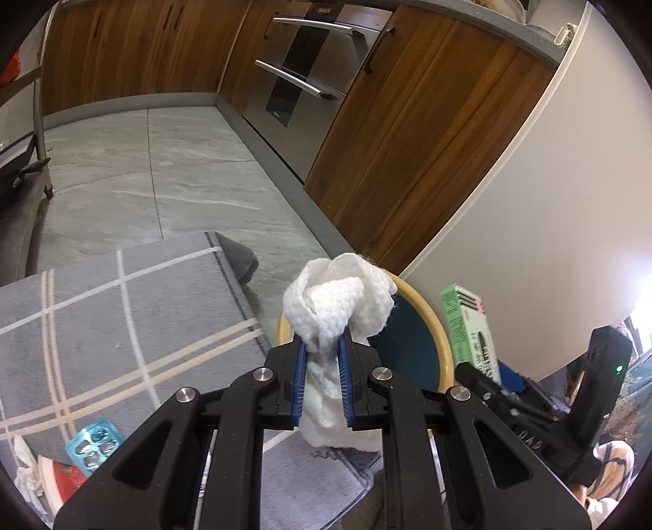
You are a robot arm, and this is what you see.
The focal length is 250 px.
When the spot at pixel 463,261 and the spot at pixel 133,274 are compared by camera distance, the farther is the spot at pixel 463,261.
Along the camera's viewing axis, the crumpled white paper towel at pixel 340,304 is 4.3 inches out.
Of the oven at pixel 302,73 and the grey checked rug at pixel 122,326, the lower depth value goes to the grey checked rug.
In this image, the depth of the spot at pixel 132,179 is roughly 24.6 inches.
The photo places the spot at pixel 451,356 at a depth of 12.8 inches.
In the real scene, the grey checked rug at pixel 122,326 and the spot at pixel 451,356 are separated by 17.2 inches, point to point.
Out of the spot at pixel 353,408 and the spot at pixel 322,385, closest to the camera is the spot at pixel 353,408.
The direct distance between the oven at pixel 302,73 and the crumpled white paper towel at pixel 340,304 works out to 32.8 inches.
